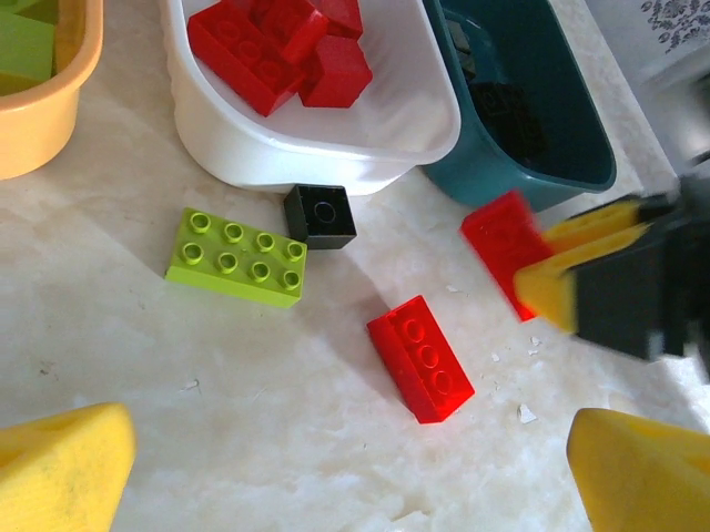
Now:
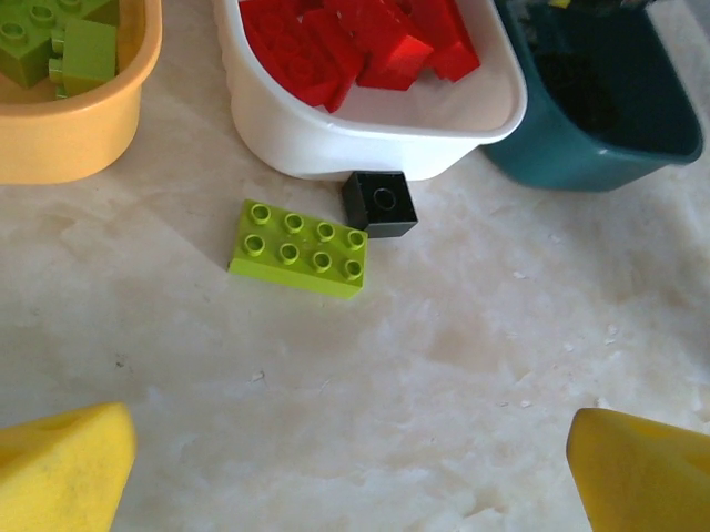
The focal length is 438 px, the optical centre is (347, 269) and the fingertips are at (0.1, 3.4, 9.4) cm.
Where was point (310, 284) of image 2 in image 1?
[248, 293]
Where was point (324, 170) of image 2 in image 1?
[267, 181]
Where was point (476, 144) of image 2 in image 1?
[414, 164]
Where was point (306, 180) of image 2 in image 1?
[249, 190]
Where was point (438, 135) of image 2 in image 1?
[379, 155]
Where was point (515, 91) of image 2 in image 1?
[451, 116]
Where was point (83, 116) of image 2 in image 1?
[16, 116]
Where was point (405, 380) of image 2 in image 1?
[340, 389]
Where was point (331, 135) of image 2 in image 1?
[274, 150]
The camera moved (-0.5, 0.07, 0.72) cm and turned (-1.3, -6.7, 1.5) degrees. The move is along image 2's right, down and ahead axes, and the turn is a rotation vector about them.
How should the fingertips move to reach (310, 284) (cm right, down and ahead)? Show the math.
Same point in image 1: (248, 293)
Lens distortion: small
Corrected for the turn = (248, 293) rotated by (1.3, 6.7, -1.5) degrees = (301, 285)
Shift in x = 301 - 310 = -9 px, too small to triangulate
Depth by eye ~ 21.1 cm
Right of the camera = (x - centre x) * depth / focal length = (310 - 347) * 21.1 / 438 = -1.8 cm
Down from the camera = (y - centre y) * depth / focal length = (284 - 269) * 21.1 / 438 = 0.7 cm
From the fingertips = (right, down, depth) - fingertips = (-1.8, 0.7, 21.1) - (0.1, 3.4, 9.4) = (-1.9, -2.7, 11.7) cm
If I closed now, would that point be between the fingertips? no
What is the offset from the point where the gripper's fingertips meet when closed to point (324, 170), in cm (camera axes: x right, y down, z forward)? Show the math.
Same point in image 1: (267, 181)
Lens distortion: small
Corrected for the turn = (267, 181) rotated by (1.3, 6.7, -1.5) degrees = (316, 173)
Shift in x = 316 - 324 = -8 px, too small to triangulate
Depth by eye ~ 22.4 cm
Right of the camera = (x - centre x) * depth / focal length = (324 - 347) * 22.4 / 438 = -1.2 cm
Down from the camera = (y - centre y) * depth / focal length = (170 - 269) * 22.4 / 438 = -5.1 cm
From the fingertips = (right, down, depth) - fingertips = (-1.2, -5.1, 22.4) - (0.1, 3.4, 9.4) = (-1.3, -8.5, 13.0) cm
If I closed now, would that point be between the fingertips? no
